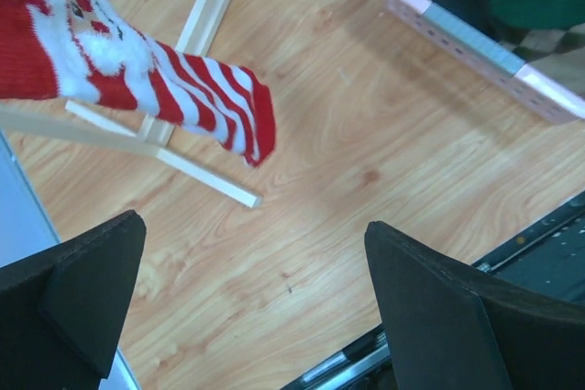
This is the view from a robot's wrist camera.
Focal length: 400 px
Estimate how far the pink slotted basket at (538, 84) sits to the left or right of the gripper tips. Answer: right 19.7 centimeters
Work out how far the pink slotted basket is from the camera's viewpoint. Answer: about 27.2 centimeters
